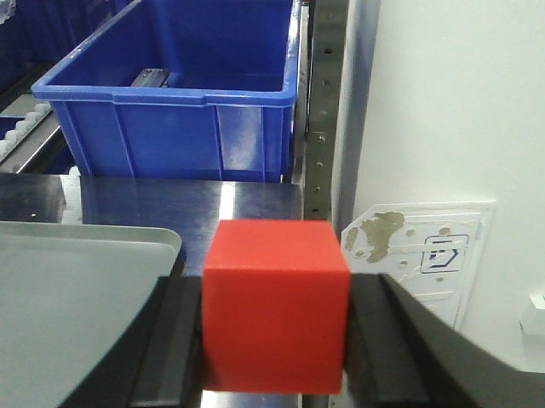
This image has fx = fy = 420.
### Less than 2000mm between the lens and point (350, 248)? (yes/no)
Yes

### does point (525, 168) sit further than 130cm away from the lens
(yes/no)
No

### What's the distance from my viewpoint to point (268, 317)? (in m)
Looks like 0.097m.

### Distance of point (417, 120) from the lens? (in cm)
78.7cm.

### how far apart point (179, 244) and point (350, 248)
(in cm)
Roughly 49.2cm in a straight line.

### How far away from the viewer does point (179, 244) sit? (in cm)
Depth: 47.0cm.

